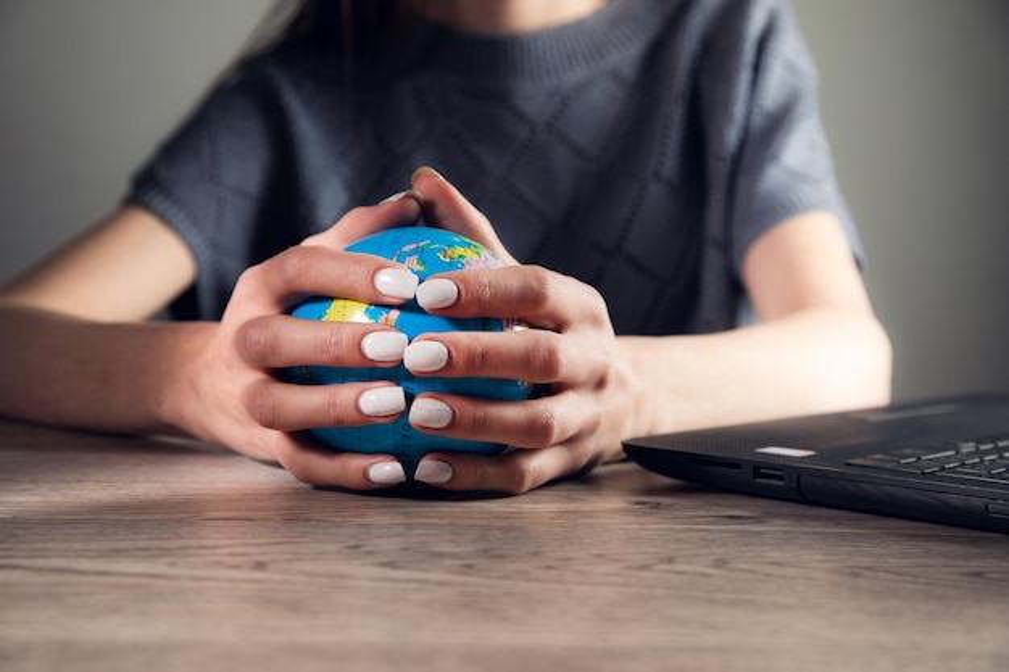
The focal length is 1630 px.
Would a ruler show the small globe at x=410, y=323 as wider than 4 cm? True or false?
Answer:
true
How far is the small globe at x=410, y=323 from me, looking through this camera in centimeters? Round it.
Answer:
54
